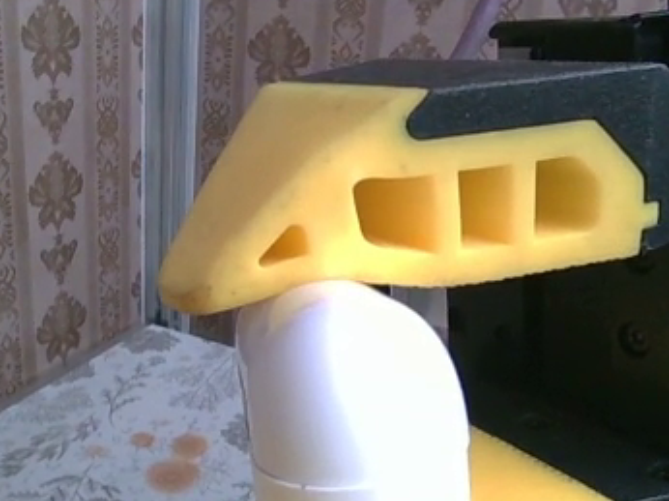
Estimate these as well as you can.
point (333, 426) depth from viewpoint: 0.07 m
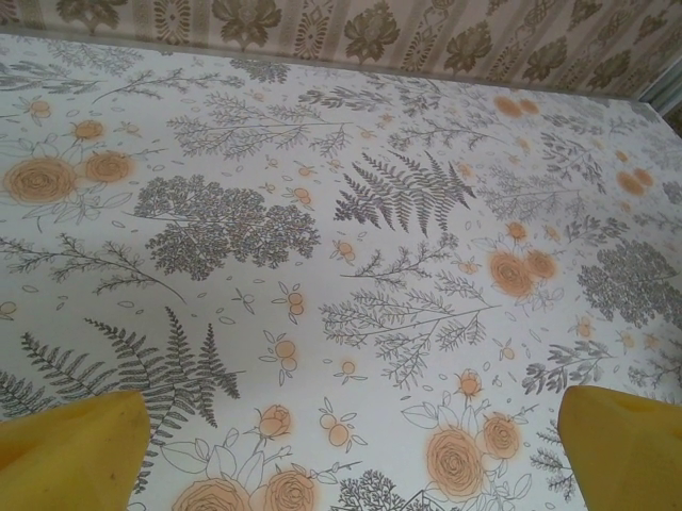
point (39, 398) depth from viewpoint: 0.21 m
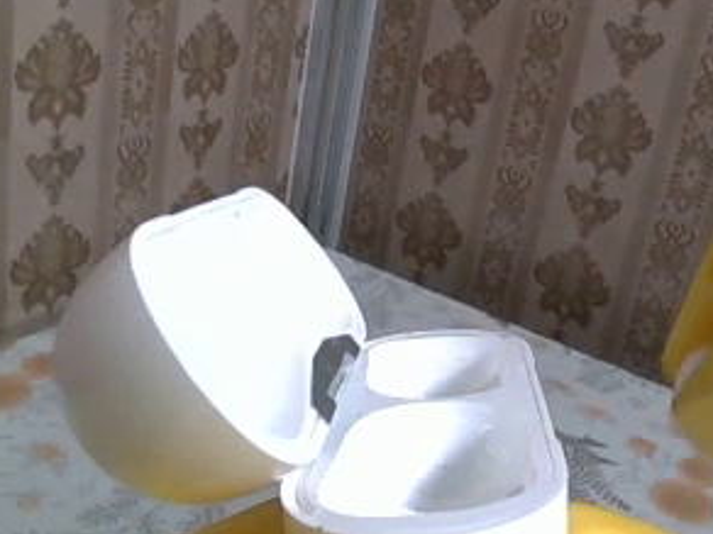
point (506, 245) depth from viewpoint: 0.82 m
